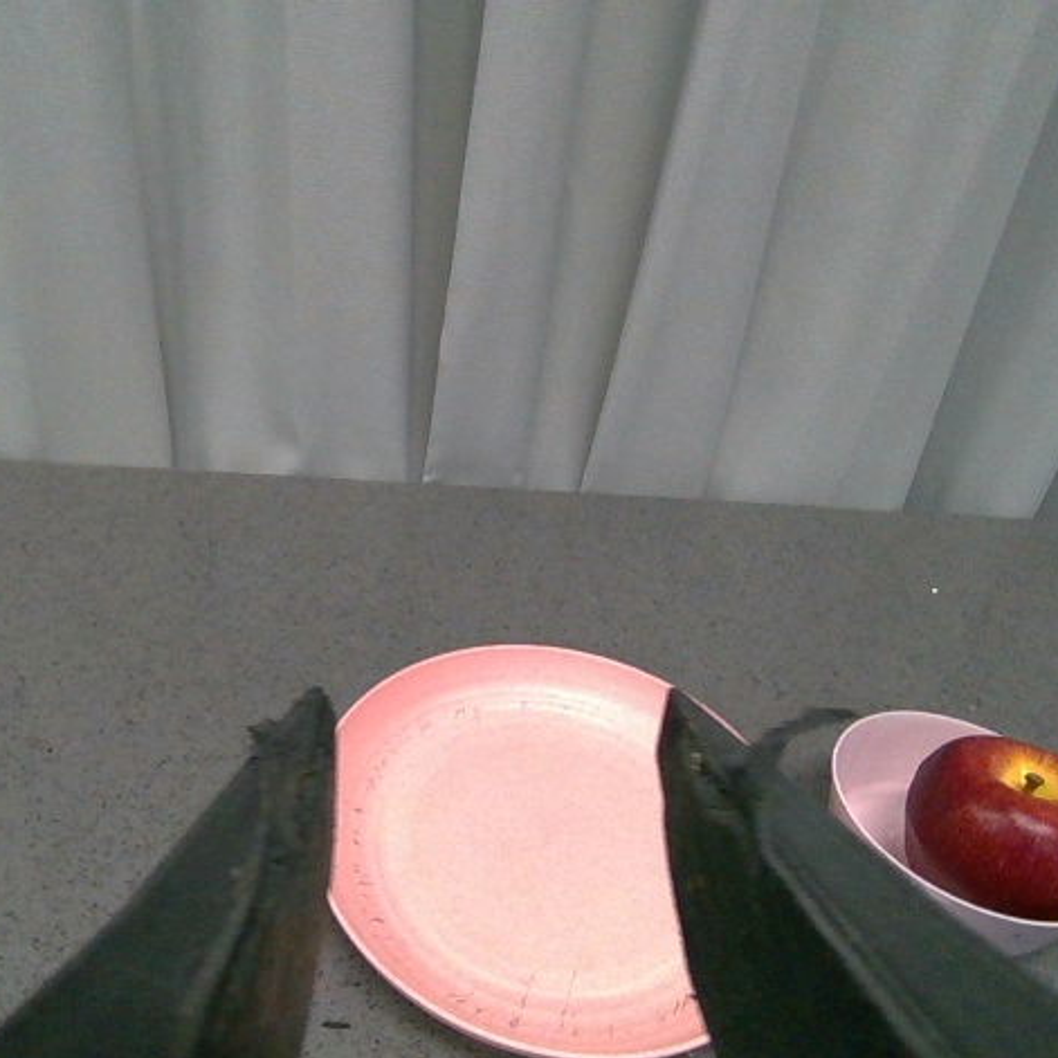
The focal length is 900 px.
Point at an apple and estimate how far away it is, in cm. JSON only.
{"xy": [1009, 821], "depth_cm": 37.5}
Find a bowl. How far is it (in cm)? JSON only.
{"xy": [879, 753], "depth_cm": 46.3}
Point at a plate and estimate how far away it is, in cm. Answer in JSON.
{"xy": [499, 886], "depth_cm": 40.4}
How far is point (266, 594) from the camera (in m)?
0.589
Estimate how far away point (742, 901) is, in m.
0.079
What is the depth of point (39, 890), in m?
0.397
